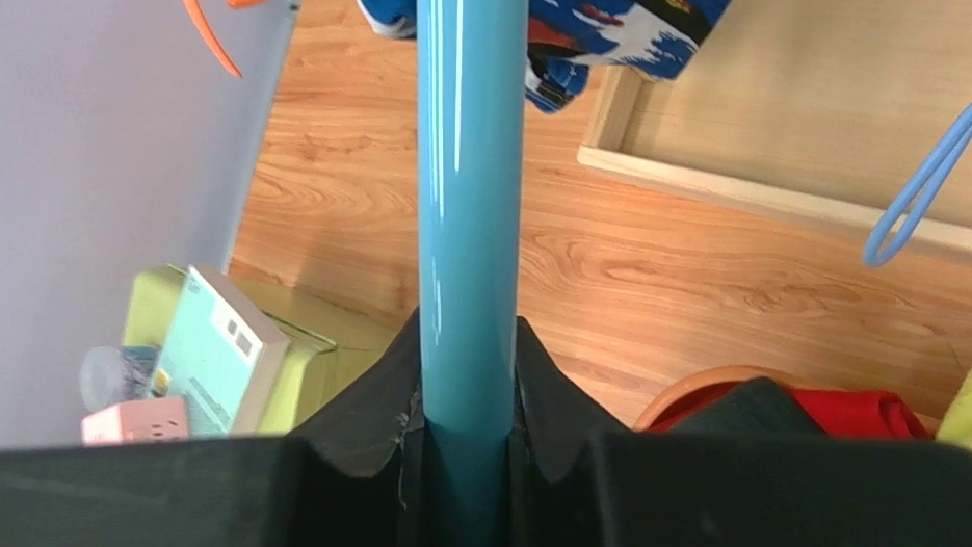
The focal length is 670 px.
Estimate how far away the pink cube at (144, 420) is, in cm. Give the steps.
True span ≈ 8.3 cm
Edge pixels: (82, 425), (186, 417)
Apparent span = sqrt((186 - 82)^2 + (425 - 417)^2) = 104 px
Depth = focal length * true span / apparent span = 670 * 8.3 / 104 = 53.5 cm
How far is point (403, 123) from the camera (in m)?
0.800
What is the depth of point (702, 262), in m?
0.573
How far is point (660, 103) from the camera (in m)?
0.616
